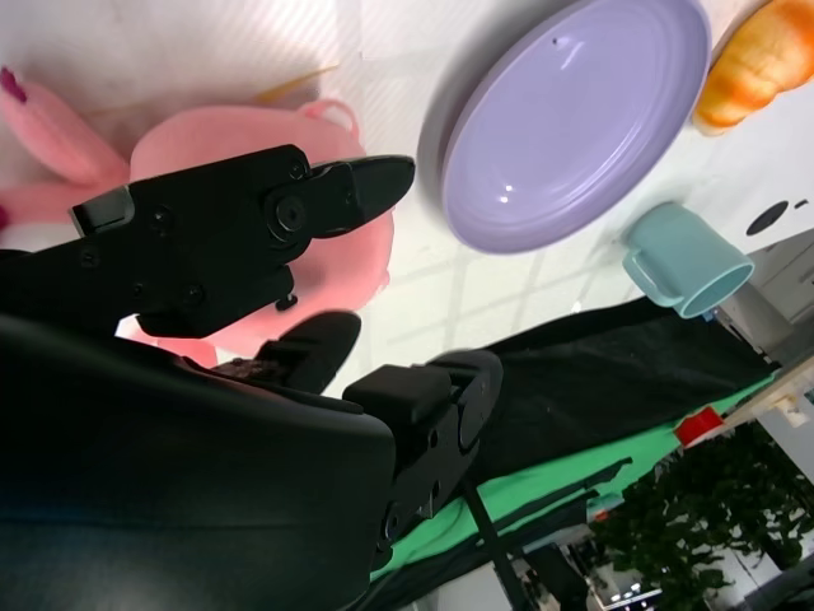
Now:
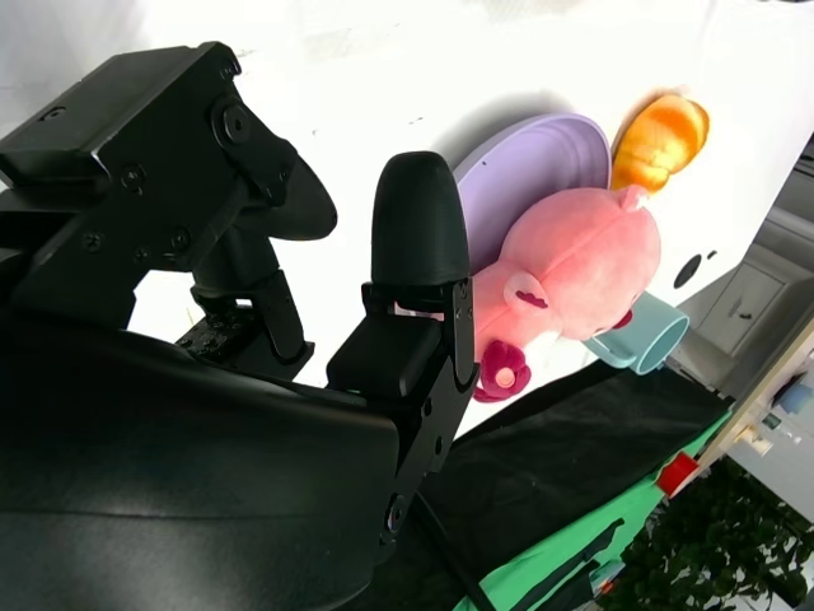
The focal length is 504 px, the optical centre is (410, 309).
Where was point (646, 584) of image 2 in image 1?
[641, 521]
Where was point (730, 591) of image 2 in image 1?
[723, 543]
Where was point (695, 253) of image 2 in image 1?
[781, 200]
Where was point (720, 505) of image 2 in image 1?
[735, 466]
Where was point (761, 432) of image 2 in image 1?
[800, 404]
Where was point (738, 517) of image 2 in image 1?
[750, 480]
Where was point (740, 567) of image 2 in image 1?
[739, 524]
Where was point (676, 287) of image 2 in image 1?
[749, 233]
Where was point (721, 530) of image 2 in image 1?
[730, 488]
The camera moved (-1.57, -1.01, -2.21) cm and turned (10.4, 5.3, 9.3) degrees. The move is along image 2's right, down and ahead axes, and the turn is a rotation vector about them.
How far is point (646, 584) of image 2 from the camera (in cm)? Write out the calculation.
Same point in image 1: (641, 521)
Lens distortion: small
Without the rotation = (641, 521) rotated by (-10.4, -5.3, -9.3) degrees = (644, 586)
Shift in x = 644 - 646 = -2 px, too small to triangulate
Depth ≈ 412.9 cm
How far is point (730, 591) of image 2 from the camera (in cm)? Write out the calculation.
Same point in image 1: (723, 543)
Lens distortion: small
Without the rotation = (723, 543) rotated by (-10.4, -5.3, -9.3) degrees = (729, 593)
Shift in y = 593 - 591 = 2 px, too small to triangulate
Depth ≈ 408.4 cm
